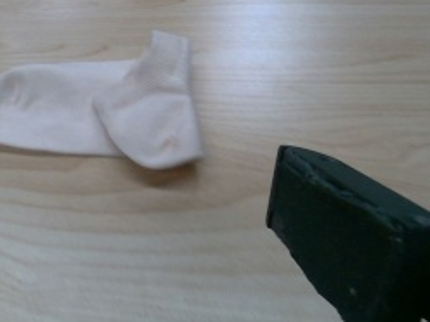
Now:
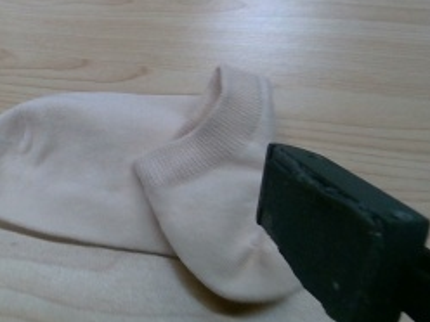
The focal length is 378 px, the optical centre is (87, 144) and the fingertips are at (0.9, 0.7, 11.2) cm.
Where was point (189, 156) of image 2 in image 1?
[129, 90]
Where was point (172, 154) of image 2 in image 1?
[118, 90]
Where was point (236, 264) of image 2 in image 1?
[158, 148]
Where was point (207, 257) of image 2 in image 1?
[139, 146]
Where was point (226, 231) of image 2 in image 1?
[152, 130]
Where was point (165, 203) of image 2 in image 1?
[112, 119]
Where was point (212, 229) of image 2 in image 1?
[143, 130]
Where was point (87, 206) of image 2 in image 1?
[60, 131]
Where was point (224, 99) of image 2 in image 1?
[153, 50]
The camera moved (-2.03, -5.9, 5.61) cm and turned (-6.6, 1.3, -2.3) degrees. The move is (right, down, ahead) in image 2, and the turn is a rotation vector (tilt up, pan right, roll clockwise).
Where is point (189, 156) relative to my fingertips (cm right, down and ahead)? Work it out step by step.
Match in image 1: (129, 90)
Lens distortion: small
Without the rotation = (129, 90) rotated by (6.6, -1.3, 2.3) degrees = (124, 46)
Disparity in y = 46 - 156 = -110 px
Pixels from centre = 46 - 144 = -98 px
Depth = (focal length · move down - pixels from centre · move ahead) / disparity = (378 · (-5.9) - (-98) · 5.61) / (-110) = (-2230.2 - (-549.78)) / (-110) = -1680.42 / (-110) = 15.3 cm
Right of the camera = (x - centre x) · depth / focal length = (189 - 87) · 15.3 / 378 = 4.1 cm
Down from the camera = (y - centre y) · depth / focal length = (156 - 144) · 15.3 / 378 = 0.5 cm
Offset = (right, down, depth) - fingertips = (4.1, 0.5, 15.3) - (0.9, 0.7, 11.2) = (3.2, -0.2, 4.1) cm
Between the fingers? no
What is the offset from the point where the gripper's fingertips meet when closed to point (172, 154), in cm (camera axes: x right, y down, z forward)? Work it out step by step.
Match in image 1: (118, 90)
Lens distortion: small
Without the rotation = (118, 90) rotated by (6.6, -1.3, 2.3) degrees = (113, 46)
Disparity in y = 46 - 154 = -108 px
Pixels from centre = 46 - 144 = -98 px
Depth = (focal length · move down - pixels from centre · move ahead) / disparity = (378 · (-5.9) - (-98) · 5.61) / (-108) = (-2230.2 - (-549.78)) / (-108) = -1680.42 / (-108) = 15.6 cm
Right of the camera = (x - centre x) · depth / focal length = (172 - 87) · 15.6 / 378 = 3.5 cm
Down from the camera = (y - centre y) · depth / focal length = (154 - 144) · 15.6 / 378 = 0.4 cm
Offset = (right, down, depth) - fingertips = (3.5, 0.4, 15.6) - (0.9, 0.7, 11.2) = (2.6, -0.3, 4.4) cm
Between the fingers? no
